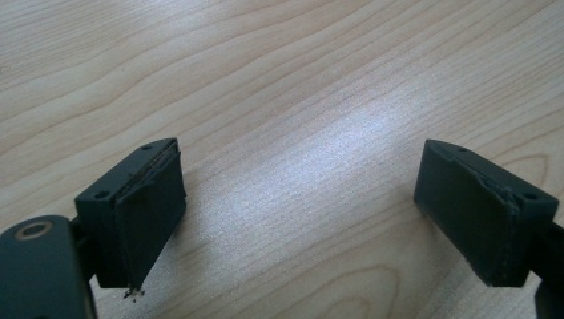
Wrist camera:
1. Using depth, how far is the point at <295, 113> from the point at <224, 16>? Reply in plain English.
Just about 65 mm.
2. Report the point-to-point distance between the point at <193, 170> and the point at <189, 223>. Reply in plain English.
About 20 mm apart.
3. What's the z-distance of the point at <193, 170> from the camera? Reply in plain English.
Close to 111 mm.
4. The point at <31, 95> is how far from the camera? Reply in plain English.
The camera is 121 mm from the point at <31, 95>.
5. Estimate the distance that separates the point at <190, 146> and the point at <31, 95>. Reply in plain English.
74 mm or so.
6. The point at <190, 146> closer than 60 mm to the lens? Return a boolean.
False
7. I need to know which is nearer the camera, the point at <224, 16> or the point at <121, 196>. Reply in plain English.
Should be the point at <121, 196>.
